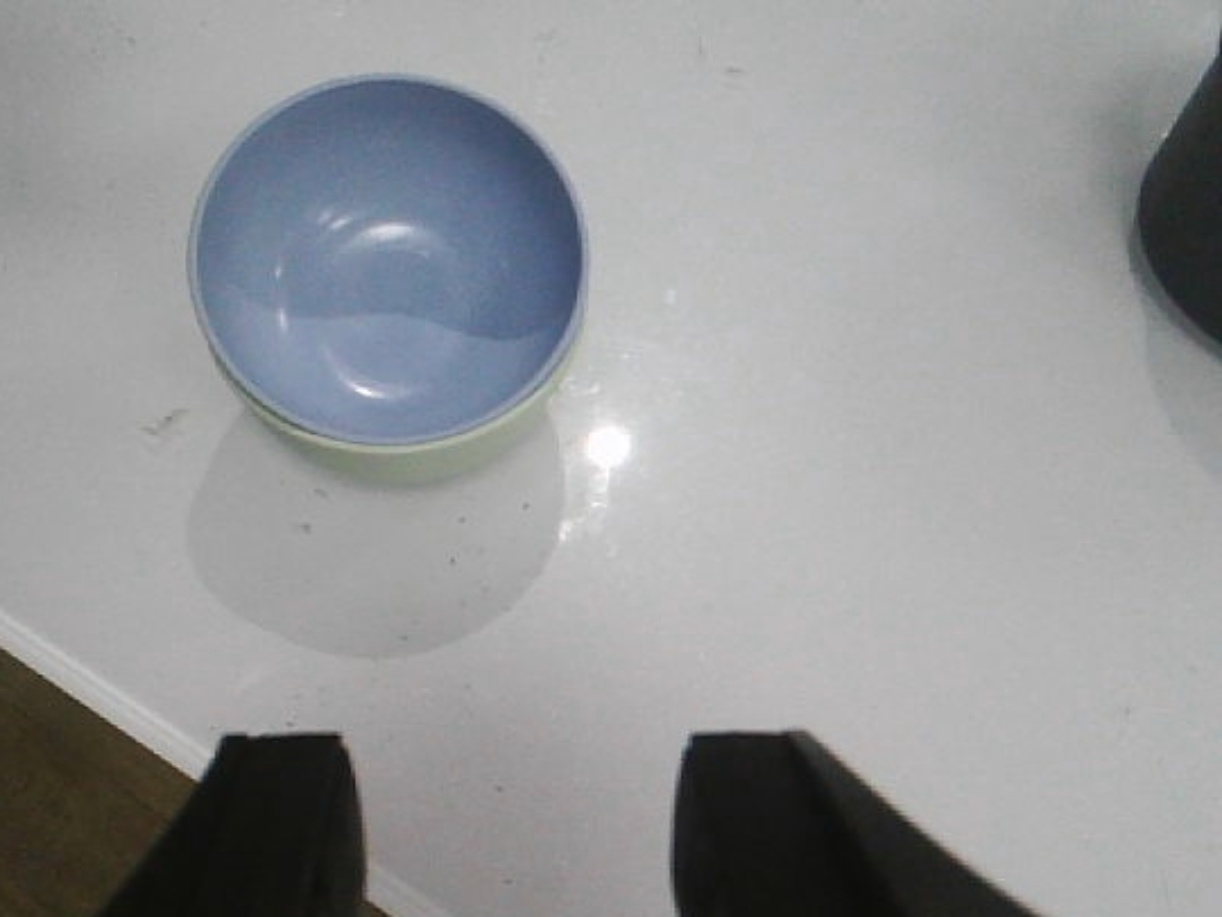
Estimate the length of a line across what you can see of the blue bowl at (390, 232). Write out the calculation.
True size ≈ 13.4 cm
Opposite edges: (191, 261), (584, 261)
Size in the image = 584 − 191 = 393 px
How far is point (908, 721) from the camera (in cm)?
37.9
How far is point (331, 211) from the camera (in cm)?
41.7
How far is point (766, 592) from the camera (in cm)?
40.2
